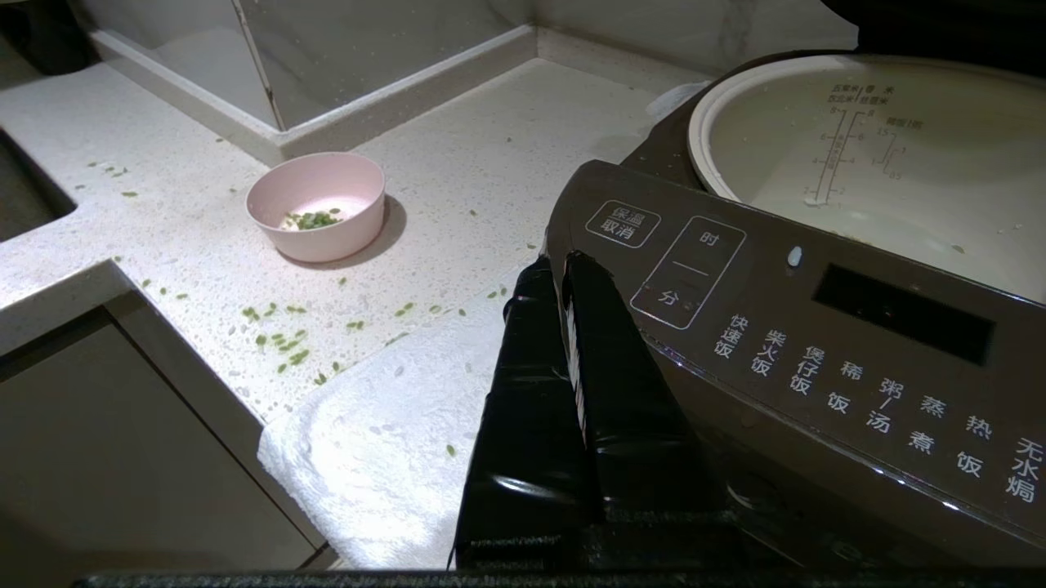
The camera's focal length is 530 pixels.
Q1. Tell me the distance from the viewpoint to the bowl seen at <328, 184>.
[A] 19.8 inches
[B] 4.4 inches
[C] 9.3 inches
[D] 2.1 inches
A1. A

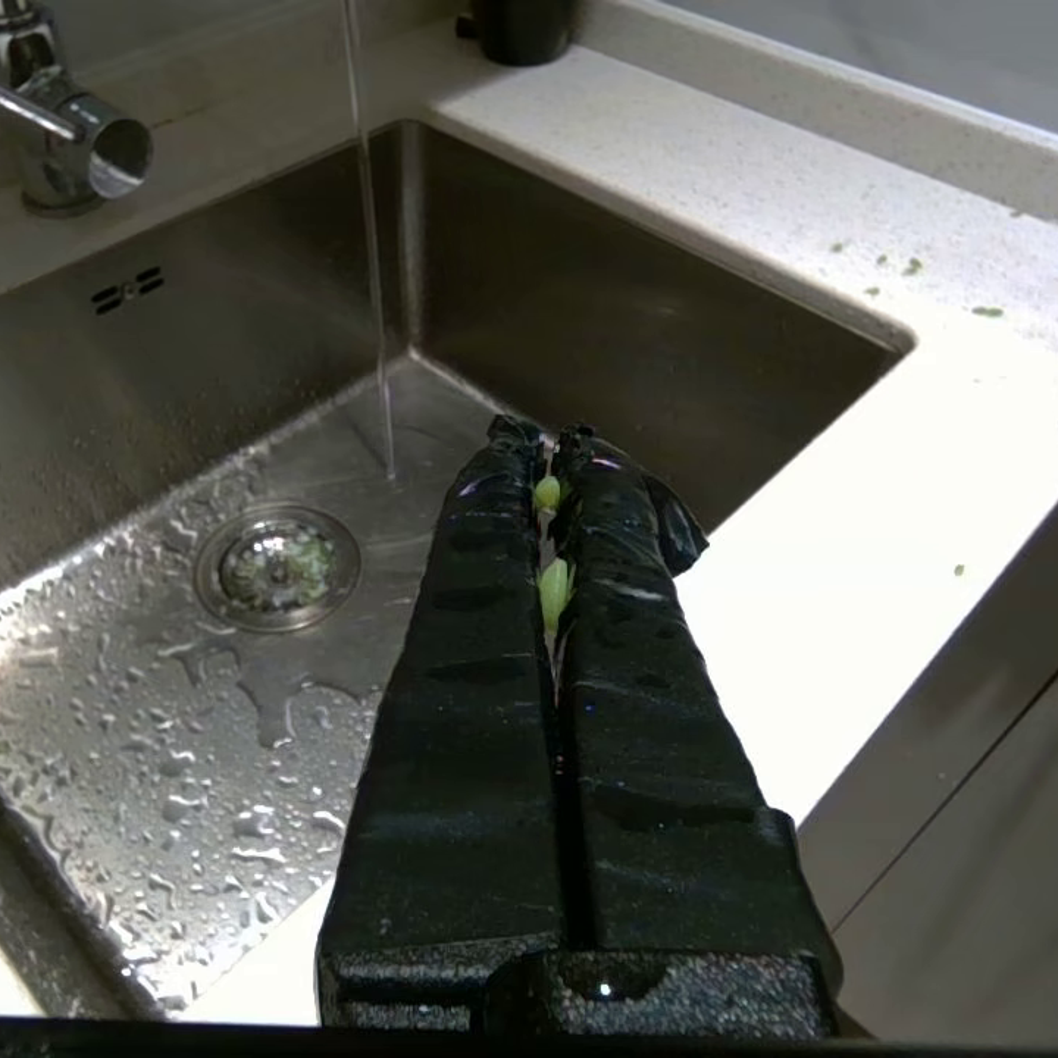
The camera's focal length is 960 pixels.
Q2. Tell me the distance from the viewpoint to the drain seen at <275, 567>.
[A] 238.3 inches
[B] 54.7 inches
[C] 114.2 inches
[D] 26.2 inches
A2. D

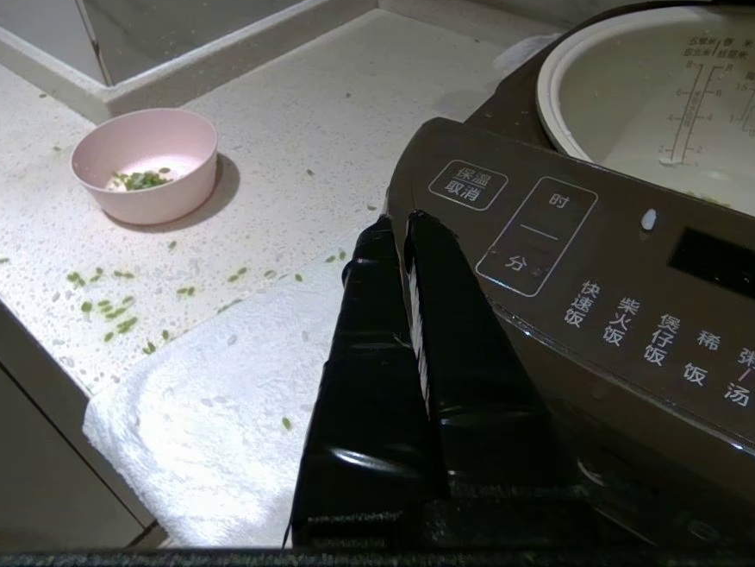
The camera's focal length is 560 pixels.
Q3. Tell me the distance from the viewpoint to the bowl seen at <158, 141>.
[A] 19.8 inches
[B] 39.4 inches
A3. A

